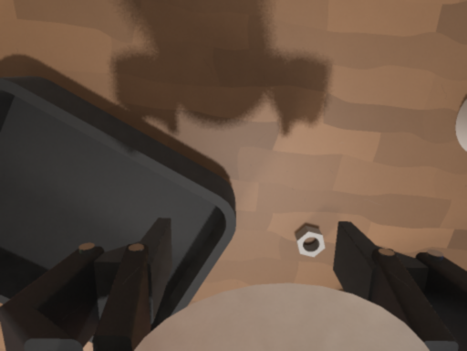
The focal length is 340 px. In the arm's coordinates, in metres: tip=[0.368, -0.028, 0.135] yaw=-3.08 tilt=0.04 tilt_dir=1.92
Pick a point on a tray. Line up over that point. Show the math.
Tray: at (98, 191)
Where the gripper would land: (242, 167)
Gap right in the picture ~ -0.104 m
Gap up in the picture ~ -0.020 m
Picture right, in the arm's axes = (cos(yaw), sin(yaw)) = (cos(-3.08), sin(-3.08)) = (-0.998, -0.062)
Picture up, in the arm's axes = (-sin(yaw), cos(yaw)) = (0.062, -0.998)
Move = gap right * picture right + gap up * picture up = -0.104 * (-0.998, -0.062) + (-0.020) * (0.062, -0.998) = (0.103, 0.026) m
New position = tip + move = (0.368, -0.028) + (0.103, 0.026) = (0.471, -0.002) m
Length of the move = sqrt(0.103**2 + 0.026**2) = 0.106 m
Lined up to begin with (within 0.02 m)? 0.106 >= 0.02, so no
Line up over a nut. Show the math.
Nut: at (313, 247)
Where the gripper would land: (242, 167)
Gap right in the picture ~ 0.056 m
Gap up in the picture ~ -0.062 m
Picture right, in the arm's axes = (cos(yaw), sin(yaw)) = (cos(-3.08), sin(-3.08)) = (-0.998, -0.062)
Picture up, in the arm's axes = (-sin(yaw), cos(yaw)) = (0.062, -0.998)
Move = gap right * picture right + gap up * picture up = 0.056 * (-0.998, -0.062) + (-0.062) * (0.062, -0.998) = (-0.060, 0.058) m
New position = tip + move = (0.368, -0.028) + (-0.060, 0.058) = (0.308, 0.030) m
Length of the move = sqrt((-0.060)**2 + 0.058**2) = 0.083 m
Lined up to begin with (within 0.02 m)? 0.083 >= 0.02, so no
